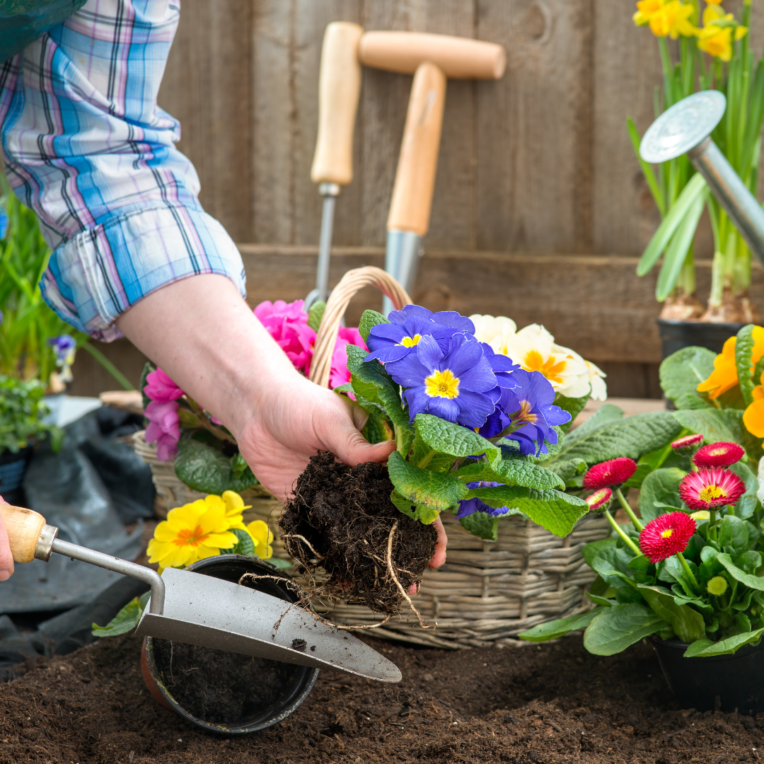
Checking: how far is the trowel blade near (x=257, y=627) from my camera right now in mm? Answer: 669
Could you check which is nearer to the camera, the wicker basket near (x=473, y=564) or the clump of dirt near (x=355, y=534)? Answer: clump of dirt
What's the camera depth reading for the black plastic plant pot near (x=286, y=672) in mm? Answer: 723
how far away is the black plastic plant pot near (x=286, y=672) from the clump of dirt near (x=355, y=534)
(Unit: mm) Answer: 141
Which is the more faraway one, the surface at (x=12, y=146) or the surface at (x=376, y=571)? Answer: surface at (x=12, y=146)
